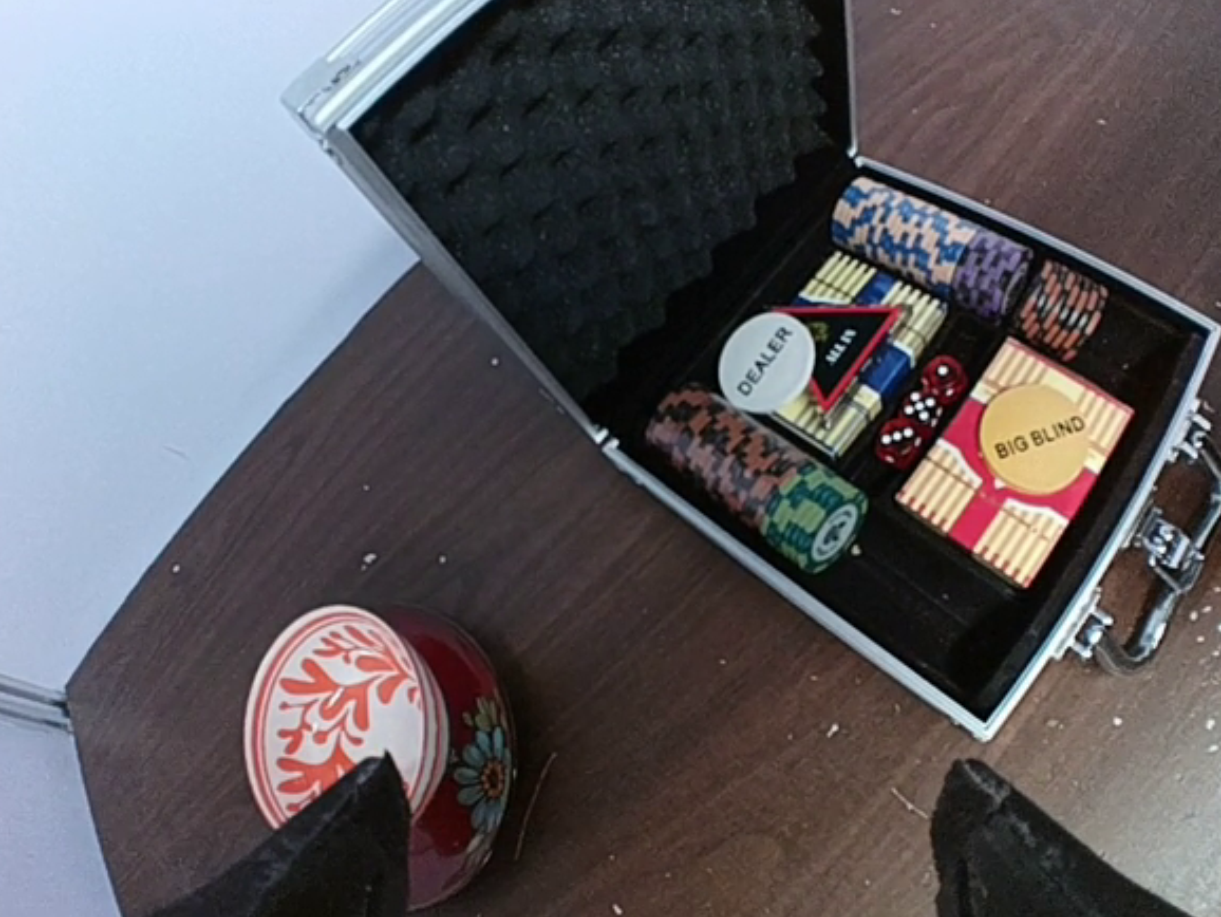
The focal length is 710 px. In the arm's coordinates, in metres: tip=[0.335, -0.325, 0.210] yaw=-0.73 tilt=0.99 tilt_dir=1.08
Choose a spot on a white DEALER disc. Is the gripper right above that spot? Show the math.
White DEALER disc: at (767, 360)
Where the gripper would land: (833, 804)
Offset right in the picture ~ -0.009 m
Offset up in the picture ~ 0.184 m
Picture right, in the arm's axes = (cos(yaw), sin(yaw)) = (cos(-0.73), sin(-0.73)) = (0.745, -0.667)
Picture up, in the arm's axes = (-sin(yaw), cos(yaw)) = (0.667, 0.745)
Move = offset right * picture right + offset up * picture up = -0.009 * (0.745, -0.667) + 0.184 * (0.667, 0.745) = (0.116, 0.143) m
New position = tip + move = (0.335, -0.325) + (0.116, 0.143) = (0.451, -0.182) m
Length of the move = sqrt(0.116**2 + 0.143**2) = 0.184 m
Lined up (within 0.02 m)? 0.184 >= 0.02, so no
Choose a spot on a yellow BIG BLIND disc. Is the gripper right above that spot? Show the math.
Yellow BIG BLIND disc: at (1040, 434)
Where the gripper would land: (833, 804)
Offset right in the picture ~ 0.101 m
Offset up in the picture ~ 0.132 m
Picture right, in the arm's axes = (cos(yaw), sin(yaw)) = (cos(-0.73), sin(-0.73)) = (0.745, -0.667)
Picture up, in the arm's axes = (-sin(yaw), cos(yaw)) = (0.667, 0.745)
Move = offset right * picture right + offset up * picture up = 0.101 * (0.745, -0.667) + 0.132 * (0.667, 0.745) = (0.163, 0.031) m
New position = tip + move = (0.335, -0.325) + (0.163, 0.031) = (0.498, -0.294) m
Length of the move = sqrt(0.163**2 + 0.031**2) = 0.166 m
Lined up (within 0.02 m)? 0.166 >= 0.02, so no
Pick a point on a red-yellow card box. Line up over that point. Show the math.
Red-yellow card box: at (962, 503)
Where the gripper would land: (833, 804)
Offset right in the picture ~ 0.063 m
Offset up in the picture ~ 0.109 m
Picture right, in the arm's axes = (cos(yaw), sin(yaw)) = (cos(-0.73), sin(-0.73)) = (0.745, -0.667)
Picture up, in the arm's axes = (-sin(yaw), cos(yaw)) = (0.667, 0.745)
Move = offset right * picture right + offset up * picture up = 0.063 * (0.745, -0.667) + 0.109 * (0.667, 0.745) = (0.120, 0.039) m
New position = tip + move = (0.335, -0.325) + (0.120, 0.039) = (0.455, -0.286) m
Length of the move = sqrt(0.120**2 + 0.039**2) = 0.126 m
Lined up to begin with (within 0.02 m)? 0.126 >= 0.02, so no
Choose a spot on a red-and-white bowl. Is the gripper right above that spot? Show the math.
Red-and-white bowl: at (381, 725)
Where the gripper would land: (833, 804)
Offset right in the picture ~ -0.211 m
Offset up in the picture ~ 0.031 m
Picture right, in the arm's axes = (cos(yaw), sin(yaw)) = (cos(-0.73), sin(-0.73)) = (0.745, -0.667)
Picture up, in the arm's axes = (-sin(yaw), cos(yaw)) = (0.667, 0.745)
Move = offset right * picture right + offset up * picture up = -0.211 * (0.745, -0.667) + 0.031 * (0.667, 0.745) = (-0.137, 0.164) m
New position = tip + move = (0.335, -0.325) + (-0.137, 0.164) = (0.198, -0.161) m
Length of the move = sqrt((-0.137)**2 + 0.164**2) = 0.214 m
Lined up (within 0.02 m)? 0.214 >= 0.02, so no
